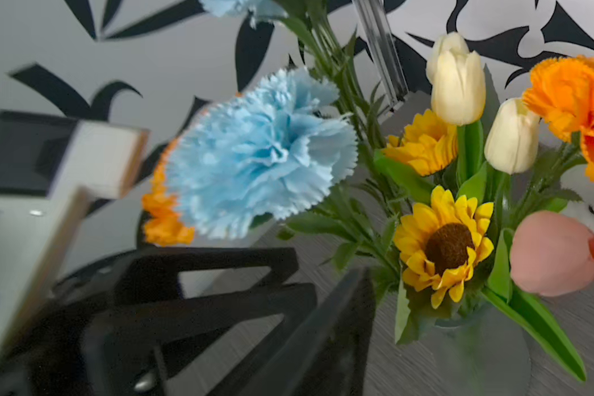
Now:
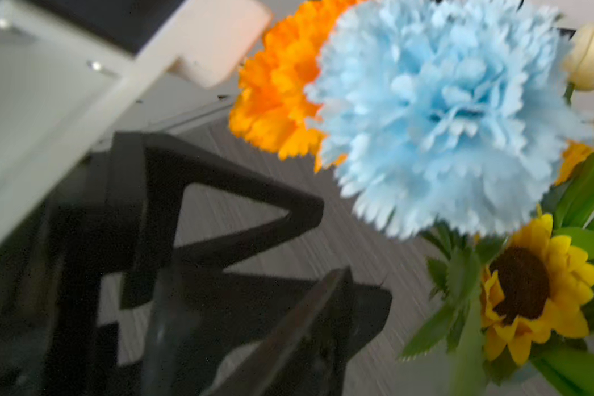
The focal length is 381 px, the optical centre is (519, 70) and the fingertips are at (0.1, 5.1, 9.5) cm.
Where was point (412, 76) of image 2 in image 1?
[212, 151]
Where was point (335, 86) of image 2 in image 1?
[178, 181]
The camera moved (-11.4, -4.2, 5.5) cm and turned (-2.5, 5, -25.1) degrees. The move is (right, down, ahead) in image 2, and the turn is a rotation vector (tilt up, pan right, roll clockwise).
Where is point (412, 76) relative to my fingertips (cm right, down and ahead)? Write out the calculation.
In image 1: (212, 151)
Lens distortion: small
With the camera's turn undone = (212, 151) rotated by (2.5, -5, 25.1) degrees = (151, -16)
Shift in x = 151 - 412 = -261 px
Pixels from centre = 151 - 519 = -368 px
Depth = (focal length · move right - pixels from centre · move ahead) / shift = (381 · (-11.4) - (-368) · 5.5) / (-261) = (-4343.4 - (-2024)) / (-261) = -2319.4 / (-261) = 8.9 cm
Right of the camera = (x - centre x) · depth / focal length = (412 - 519) · 8.9 / 381 = -2.5 cm
Down from the camera = (y - centre y) · depth / focal length = (76 - 70) · 8.9 / 381 = 0.1 cm
From the fingertips = (right, down, depth) - fingertips = (-2.5, 0.1, 8.9) - (0.1, 5.1, 9.5) = (-2.6, -5.0, -0.6) cm
Would closing now pinch that exact spot? no
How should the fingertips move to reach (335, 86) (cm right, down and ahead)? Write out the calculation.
In image 1: (178, 181)
Lens distortion: small
With the camera's turn undone = (178, 181) rotated by (2.5, -5, 25.1) degrees = (102, -3)
Shift in x = 102 - 335 = -233 px
Pixels from centre = 102 - 519 = -417 px
Depth = (focal length · move right - pixels from centre · move ahead) / shift = (381 · (-11.4) - (-417) · 5.5) / (-233) = (-4343.4 - (-2293.5)) / (-233) = -2049.9 / (-233) = 8.8 cm
Right of the camera = (x - centre x) · depth / focal length = (335 - 519) · 8.8 / 381 = -4.2 cm
Down from the camera = (y - centre y) · depth / focal length = (86 - 70) · 8.8 / 381 = 0.4 cm
From the fingertips = (right, down, depth) - fingertips = (-4.2, 0.4, 8.8) - (0.1, 5.1, 9.5) = (-4.3, -4.7, -0.7) cm
Would closing now pinch that exact spot? no
